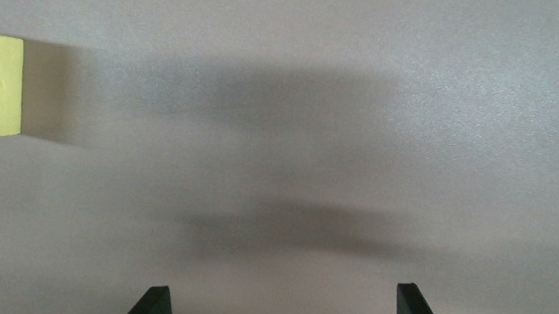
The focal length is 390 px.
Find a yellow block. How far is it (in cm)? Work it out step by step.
Pixel: (6, 49)
Edge pixels: (6, 37), (6, 134)
Span in the image = 134 - 37 = 97 px
Physical span ≈ 6.2 cm
Distance from the camera = focal length × physical span / span in the image = 390 × 6.2 / 97 = 24.9 cm
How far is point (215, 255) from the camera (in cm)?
24.7
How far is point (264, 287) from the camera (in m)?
0.244
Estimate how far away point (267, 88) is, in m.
0.227
